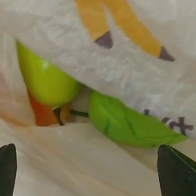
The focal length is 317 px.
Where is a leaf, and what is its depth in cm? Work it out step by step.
Location: (131, 122)
Opposite edges: (88, 111), (184, 140)
Size in pixels = sqrt((184 - 88)^2 + (140 - 111)^2) = 100 px
True size: about 5.7 cm
Depth = focal length * true size / size in pixels = 317 * 5.7 / 100 = 18.1 cm
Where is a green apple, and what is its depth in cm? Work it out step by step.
Location: (46, 78)
Opposite edges: (18, 63), (71, 100)
Size in pixels = sqrt((71 - 18)^2 + (100 - 63)^2) = 65 px
True size: about 3.8 cm
Depth = focal length * true size / size in pixels = 317 * 3.8 / 65 = 18.5 cm
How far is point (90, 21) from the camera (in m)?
0.099
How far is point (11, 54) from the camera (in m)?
0.171
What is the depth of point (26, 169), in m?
0.171
